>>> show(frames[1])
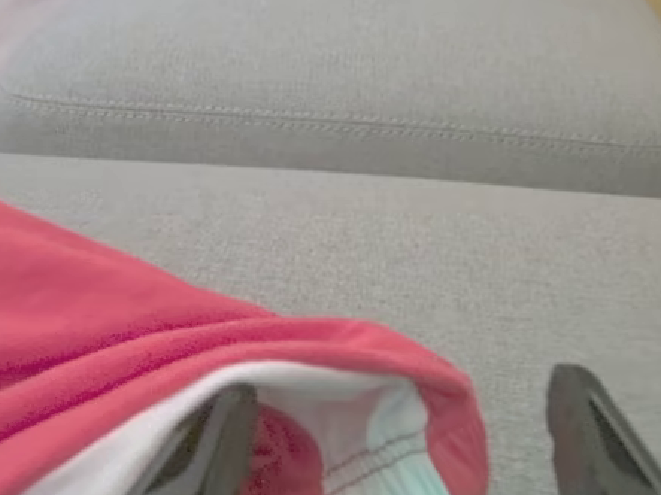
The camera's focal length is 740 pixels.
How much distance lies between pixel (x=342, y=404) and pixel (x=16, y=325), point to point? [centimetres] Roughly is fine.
around 7 centimetres
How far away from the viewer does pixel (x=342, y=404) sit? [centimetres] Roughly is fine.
around 12 centimetres
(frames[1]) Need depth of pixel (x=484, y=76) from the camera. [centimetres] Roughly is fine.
around 51 centimetres
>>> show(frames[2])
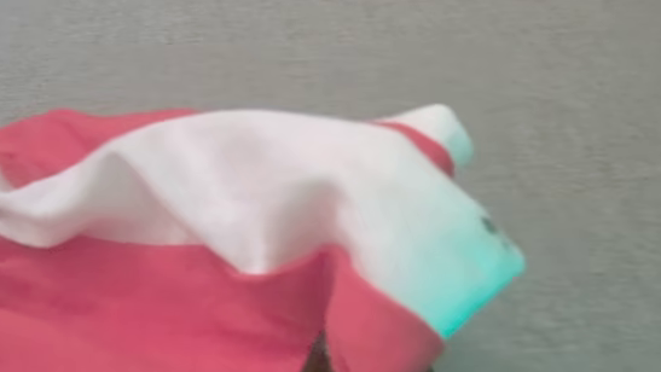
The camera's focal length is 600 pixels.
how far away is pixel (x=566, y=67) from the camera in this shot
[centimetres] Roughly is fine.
around 22 centimetres
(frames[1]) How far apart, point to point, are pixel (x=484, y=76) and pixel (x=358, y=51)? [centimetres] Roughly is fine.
around 9 centimetres
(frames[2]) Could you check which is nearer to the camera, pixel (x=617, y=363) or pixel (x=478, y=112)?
pixel (x=617, y=363)
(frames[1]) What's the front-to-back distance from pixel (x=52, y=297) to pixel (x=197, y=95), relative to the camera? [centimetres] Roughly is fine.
around 36 centimetres
